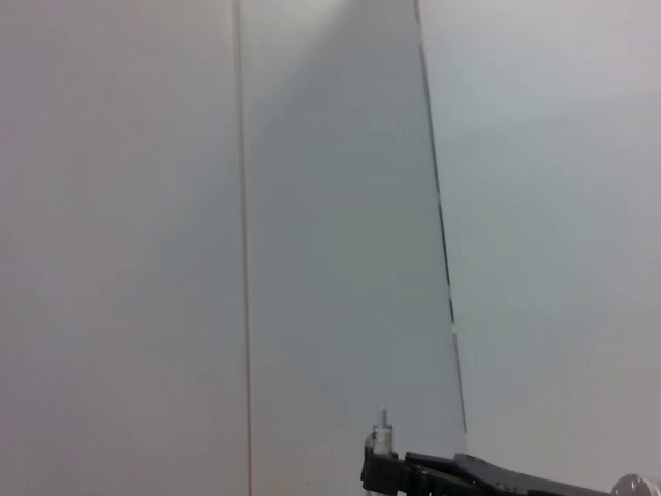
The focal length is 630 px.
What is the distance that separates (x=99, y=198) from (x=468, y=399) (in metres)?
0.604

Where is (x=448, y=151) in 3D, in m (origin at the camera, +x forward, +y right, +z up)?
(0.989, 0.196, 0.155)

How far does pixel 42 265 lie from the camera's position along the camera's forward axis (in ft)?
1.562

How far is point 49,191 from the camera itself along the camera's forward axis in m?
0.490

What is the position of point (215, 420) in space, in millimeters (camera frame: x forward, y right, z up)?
(570, -98, -153)

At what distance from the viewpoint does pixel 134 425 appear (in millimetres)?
509

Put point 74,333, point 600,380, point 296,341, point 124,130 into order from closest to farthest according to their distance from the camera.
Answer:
point 74,333 < point 124,130 < point 296,341 < point 600,380

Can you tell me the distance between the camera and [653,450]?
756 millimetres

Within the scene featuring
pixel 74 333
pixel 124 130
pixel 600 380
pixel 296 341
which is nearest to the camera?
pixel 74 333

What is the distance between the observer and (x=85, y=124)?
1.725 ft

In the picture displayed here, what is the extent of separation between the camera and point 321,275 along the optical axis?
0.724 m

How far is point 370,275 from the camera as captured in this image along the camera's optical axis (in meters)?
0.797

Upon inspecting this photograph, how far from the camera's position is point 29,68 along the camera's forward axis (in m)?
0.497

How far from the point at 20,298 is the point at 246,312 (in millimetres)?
221

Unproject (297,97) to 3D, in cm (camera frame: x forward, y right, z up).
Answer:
(75.4, -3.1, 18.3)

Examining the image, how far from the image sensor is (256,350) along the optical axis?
624 mm

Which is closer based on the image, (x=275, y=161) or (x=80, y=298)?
(x=80, y=298)

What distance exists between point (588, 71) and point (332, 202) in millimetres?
416

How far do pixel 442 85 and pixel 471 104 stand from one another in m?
0.066

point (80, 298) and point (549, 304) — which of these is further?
point (549, 304)

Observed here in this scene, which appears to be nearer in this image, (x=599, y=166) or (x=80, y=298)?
(x=80, y=298)

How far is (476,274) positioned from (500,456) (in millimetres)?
254

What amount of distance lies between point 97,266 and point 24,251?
5.9cm
